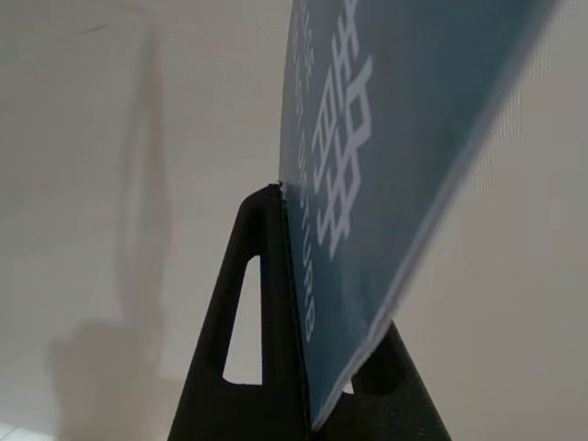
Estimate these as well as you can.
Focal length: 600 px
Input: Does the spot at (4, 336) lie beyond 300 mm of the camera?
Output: Yep
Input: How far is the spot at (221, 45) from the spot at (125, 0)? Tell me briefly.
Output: Around 41 mm.
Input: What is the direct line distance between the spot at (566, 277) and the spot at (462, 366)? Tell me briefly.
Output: They're about 129 mm apart.
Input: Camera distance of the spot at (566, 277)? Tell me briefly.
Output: 329 mm from the camera.
